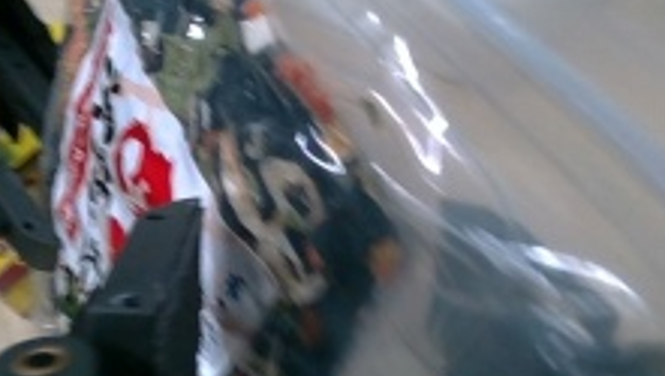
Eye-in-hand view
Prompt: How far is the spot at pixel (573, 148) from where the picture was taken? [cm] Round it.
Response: 27

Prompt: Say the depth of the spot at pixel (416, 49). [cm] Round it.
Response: 33

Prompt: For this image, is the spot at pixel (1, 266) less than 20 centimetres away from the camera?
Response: no

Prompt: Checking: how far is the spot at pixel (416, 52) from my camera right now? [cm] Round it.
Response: 33

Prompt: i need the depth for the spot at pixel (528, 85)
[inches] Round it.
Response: 12

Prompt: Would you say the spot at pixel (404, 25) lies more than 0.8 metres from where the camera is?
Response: no

